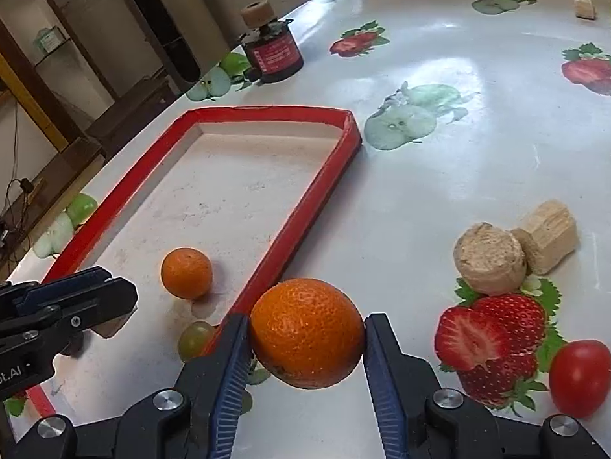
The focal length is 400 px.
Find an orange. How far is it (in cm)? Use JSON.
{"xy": [306, 329], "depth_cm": 10.9}
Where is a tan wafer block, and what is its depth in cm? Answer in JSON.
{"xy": [547, 235], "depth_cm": 17.3}
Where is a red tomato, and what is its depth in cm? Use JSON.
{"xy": [584, 367], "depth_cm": 12.7}
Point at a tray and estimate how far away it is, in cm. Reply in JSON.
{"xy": [234, 186], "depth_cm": 32.9}
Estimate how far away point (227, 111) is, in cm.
36.5
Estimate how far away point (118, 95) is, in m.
1.908
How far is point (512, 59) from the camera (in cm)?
31.2
